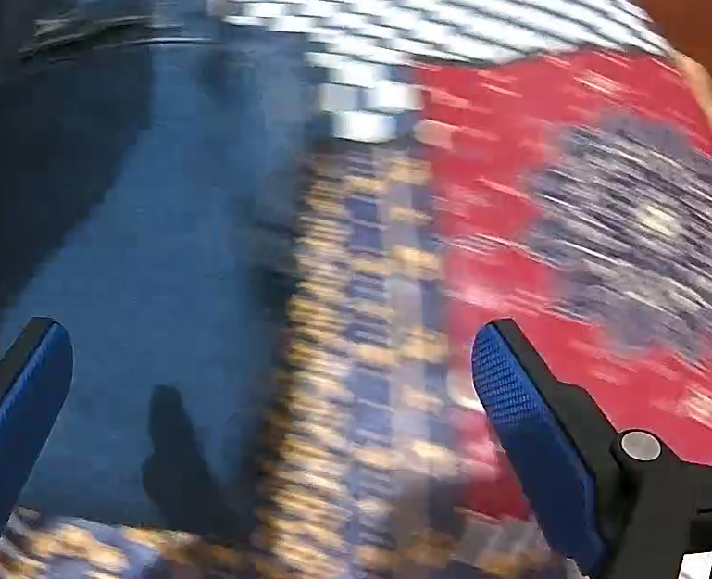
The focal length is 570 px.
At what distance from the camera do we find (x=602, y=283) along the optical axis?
8.09 inches

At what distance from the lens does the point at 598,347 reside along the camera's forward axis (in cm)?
19.4

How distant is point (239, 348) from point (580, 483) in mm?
132

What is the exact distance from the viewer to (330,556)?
17.6 centimetres

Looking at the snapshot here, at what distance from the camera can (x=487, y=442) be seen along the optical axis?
0.612ft

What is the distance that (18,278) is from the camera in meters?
0.183

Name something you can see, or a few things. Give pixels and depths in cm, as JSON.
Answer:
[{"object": "quilt", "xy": [607, 196], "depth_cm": 22.2}]

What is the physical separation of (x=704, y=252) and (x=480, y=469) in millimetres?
130

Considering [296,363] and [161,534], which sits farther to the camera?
[296,363]

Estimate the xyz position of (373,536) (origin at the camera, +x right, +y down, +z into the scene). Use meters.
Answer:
(0.008, 0.082, 0.177)

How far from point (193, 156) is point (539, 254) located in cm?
13.7

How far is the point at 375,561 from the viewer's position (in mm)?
173

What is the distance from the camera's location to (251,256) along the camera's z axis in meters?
0.197

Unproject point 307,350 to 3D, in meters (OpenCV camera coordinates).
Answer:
(-0.017, 0.023, 0.209)

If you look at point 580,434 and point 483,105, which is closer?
point 580,434

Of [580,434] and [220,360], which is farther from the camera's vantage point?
[220,360]

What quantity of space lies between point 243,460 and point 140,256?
0.079 meters

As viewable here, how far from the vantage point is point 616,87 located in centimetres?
24.9
